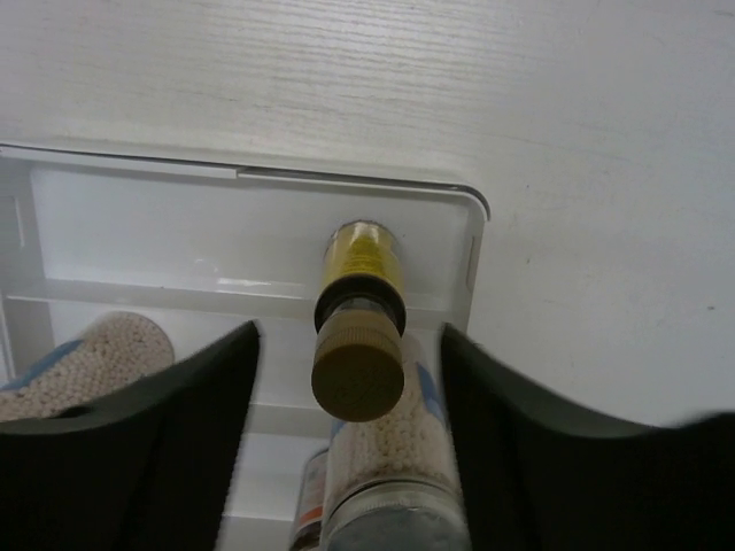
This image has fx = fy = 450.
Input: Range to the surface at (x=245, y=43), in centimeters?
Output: It's about 25 centimeters away.
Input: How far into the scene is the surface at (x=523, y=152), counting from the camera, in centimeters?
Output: Depth: 26 centimeters.
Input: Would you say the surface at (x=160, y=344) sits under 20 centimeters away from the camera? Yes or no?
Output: no
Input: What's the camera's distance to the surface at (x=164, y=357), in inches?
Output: 11 inches.
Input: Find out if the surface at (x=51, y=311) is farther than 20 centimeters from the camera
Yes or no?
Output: yes
